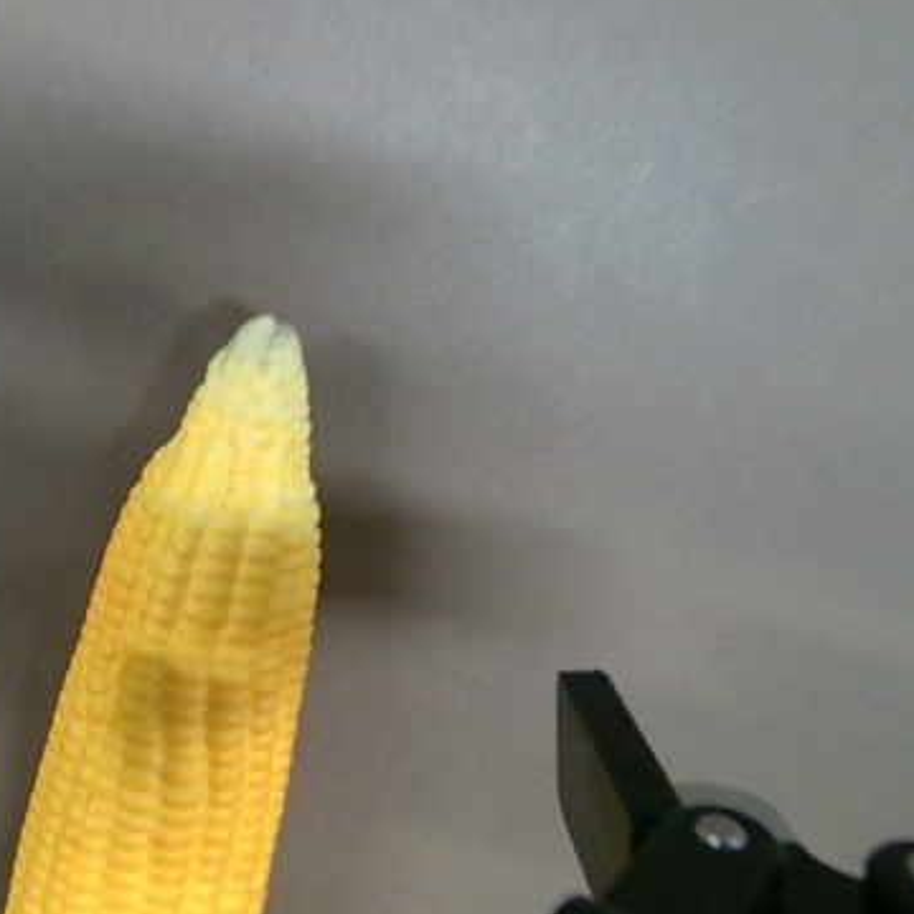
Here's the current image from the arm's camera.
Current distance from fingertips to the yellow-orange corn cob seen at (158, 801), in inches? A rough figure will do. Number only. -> 1
